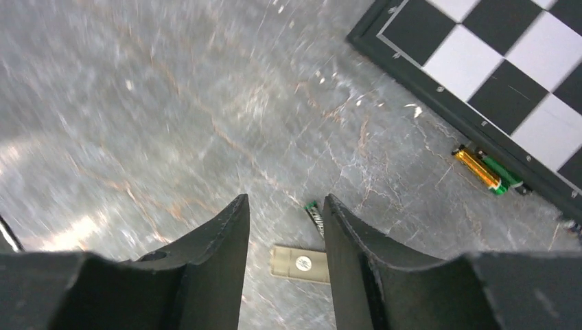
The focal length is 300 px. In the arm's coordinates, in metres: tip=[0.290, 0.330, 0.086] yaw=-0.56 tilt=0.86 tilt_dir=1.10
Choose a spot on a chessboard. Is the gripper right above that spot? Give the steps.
Chessboard: at (484, 55)
Spot straight below the gripper: (298, 185)
Gap right in the image ≈ 0.119 m
Gap up in the image ≈ 0.084 m
Image right, in the arm's axes = (cos(yaw), sin(yaw)) = (cos(-0.56), sin(-0.56)) = (0.847, -0.531)
Image up, in the arm's axes = (-sin(yaw), cos(yaw)) = (0.531, 0.847)
Move = gap right · image right + gap up · image up = 0.119 · (0.847, -0.531) + 0.084 · (0.531, 0.847) = (0.145, 0.008) m
Target = tip + move = (0.290, 0.330) + (0.145, 0.008) = (0.435, 0.338) m
Length of the move = √(0.145² + 0.008²) = 0.145 m
Lined up (within 0.02 m)? 0.145 ≥ 0.02, so no
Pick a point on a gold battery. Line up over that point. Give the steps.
Gold battery: at (490, 178)
Spot straight below the gripper: (298, 185)
Gap right in the image ≈ 0.132 m
Gap up in the image ≈ 0.006 m
Image right, in the arm's axes = (cos(yaw), sin(yaw)) = (cos(-0.56), sin(-0.56)) = (0.847, -0.531)
Image up, in the arm's axes = (-sin(yaw), cos(yaw)) = (0.531, 0.847)
Move = gap right · image right + gap up · image up = 0.132 · (0.847, -0.531) + 0.006 · (0.531, 0.847) = (0.115, -0.065) m
Target = tip + move = (0.290, 0.330) + (0.115, -0.065) = (0.405, 0.265) m
Length of the move = √(0.115² + (-0.065)²) = 0.132 m
Already lined up (within 0.02 m)? 0.132 ≥ 0.02, so no
